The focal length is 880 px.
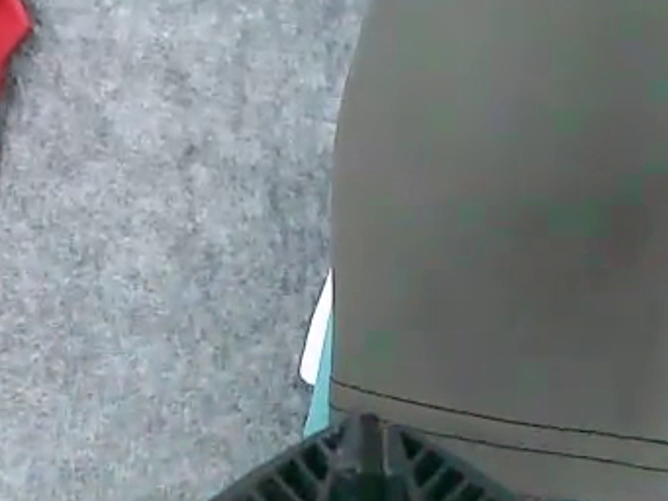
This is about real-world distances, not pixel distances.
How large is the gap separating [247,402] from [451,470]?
0.576ft

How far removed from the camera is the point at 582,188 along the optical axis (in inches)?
9.27

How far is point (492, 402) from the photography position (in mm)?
231

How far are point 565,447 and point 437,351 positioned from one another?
43 millimetres

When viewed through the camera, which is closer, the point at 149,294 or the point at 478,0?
the point at 478,0

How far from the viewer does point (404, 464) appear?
0.402 ft

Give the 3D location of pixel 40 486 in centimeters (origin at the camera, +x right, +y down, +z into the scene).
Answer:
(-8.9, 7.2, 28.0)

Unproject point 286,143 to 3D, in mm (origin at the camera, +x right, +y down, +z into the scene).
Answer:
(-15, -35, 298)

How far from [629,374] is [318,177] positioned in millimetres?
124

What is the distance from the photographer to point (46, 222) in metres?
0.288

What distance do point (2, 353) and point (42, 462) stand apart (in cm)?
3.6

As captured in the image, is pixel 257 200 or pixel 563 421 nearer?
pixel 563 421

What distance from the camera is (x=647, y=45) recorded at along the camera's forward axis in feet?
0.784

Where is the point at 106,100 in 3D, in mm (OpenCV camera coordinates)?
(-71, -47, 294)

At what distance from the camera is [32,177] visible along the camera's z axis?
0.950ft

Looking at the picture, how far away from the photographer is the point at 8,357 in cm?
28.3

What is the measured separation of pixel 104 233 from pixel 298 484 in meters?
0.184

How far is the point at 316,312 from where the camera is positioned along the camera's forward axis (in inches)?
10.92

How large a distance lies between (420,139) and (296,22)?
0.281 ft

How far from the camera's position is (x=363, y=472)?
0.122 metres

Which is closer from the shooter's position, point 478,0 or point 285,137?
point 478,0
